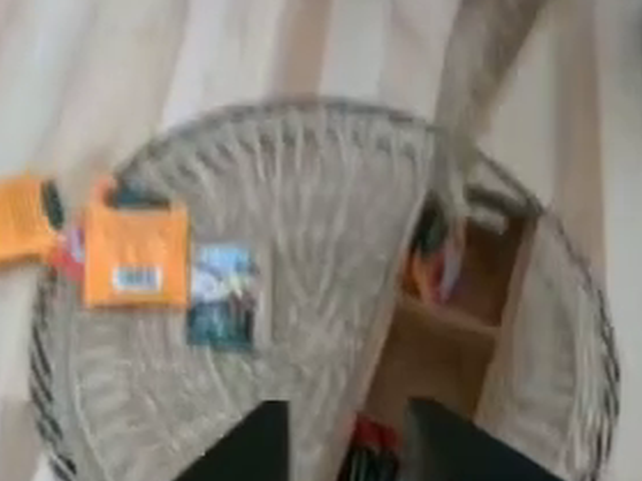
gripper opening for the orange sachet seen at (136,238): 2.6 inches
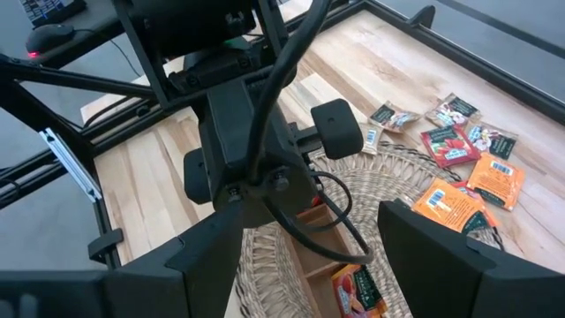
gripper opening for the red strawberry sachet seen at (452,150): 2.7 inches
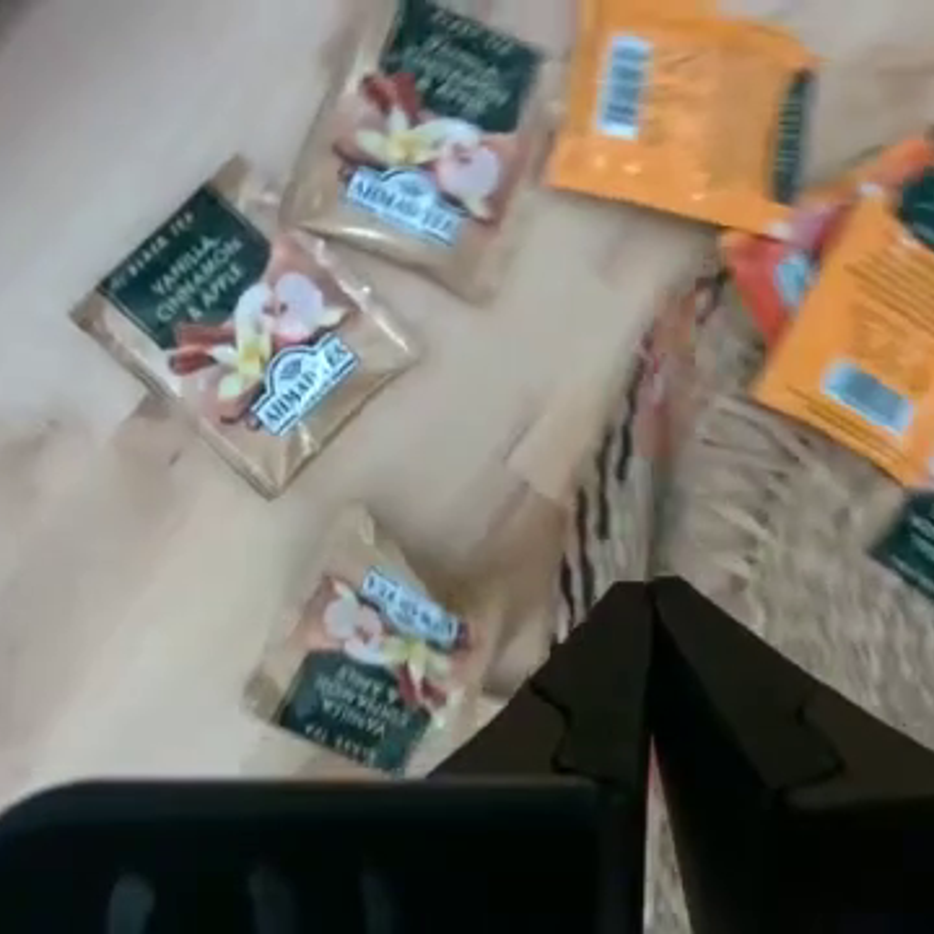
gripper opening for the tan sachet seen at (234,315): 2.9 inches
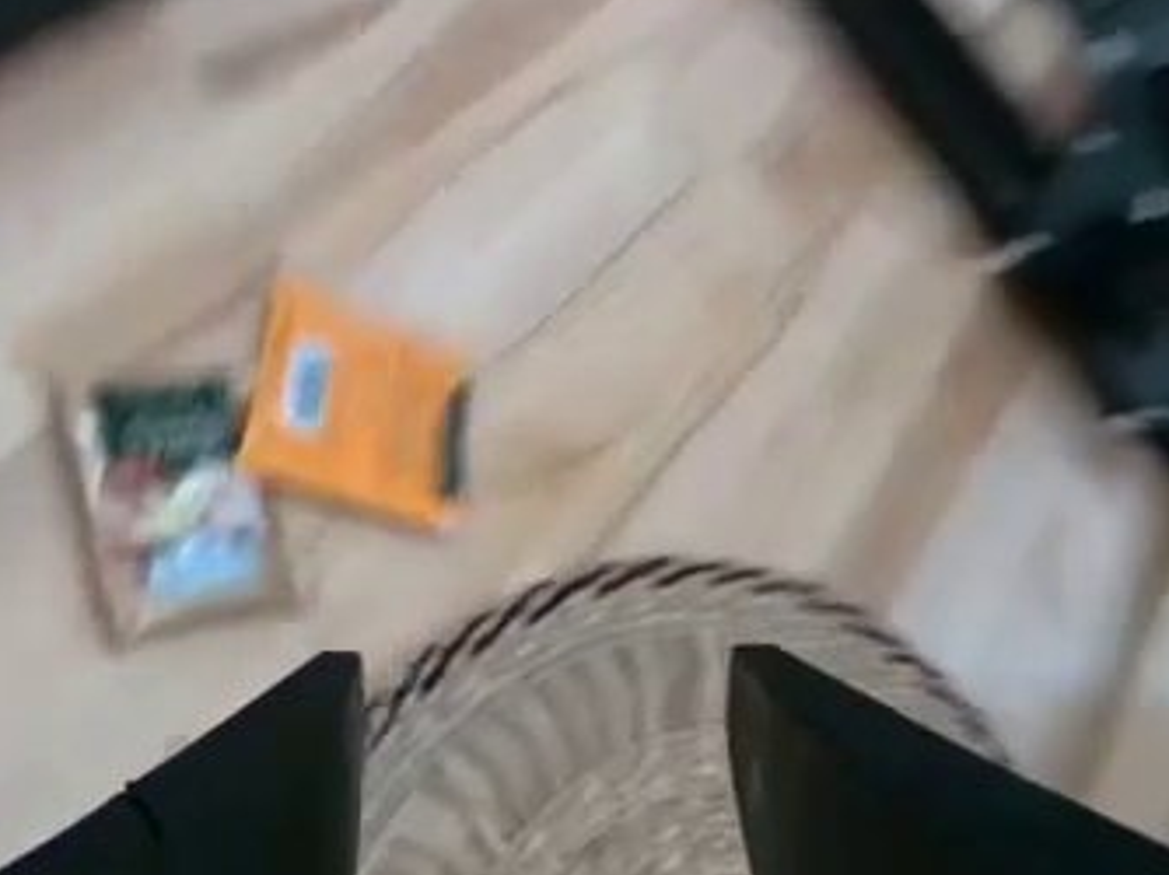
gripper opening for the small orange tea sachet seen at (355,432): 2.8 inches
